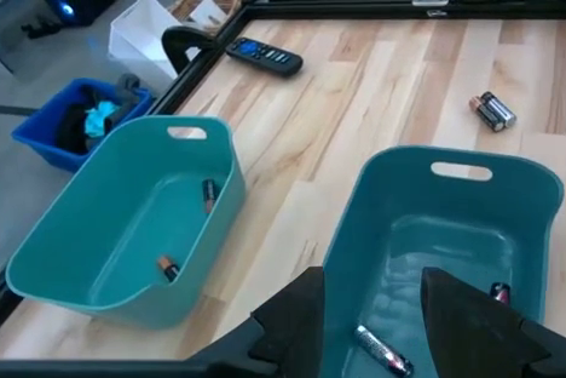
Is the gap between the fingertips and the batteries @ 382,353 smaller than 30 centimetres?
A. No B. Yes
B

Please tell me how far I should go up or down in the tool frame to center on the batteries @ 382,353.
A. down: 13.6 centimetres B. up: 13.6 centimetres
A

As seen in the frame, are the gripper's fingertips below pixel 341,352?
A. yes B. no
B

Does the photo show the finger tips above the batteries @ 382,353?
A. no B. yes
B

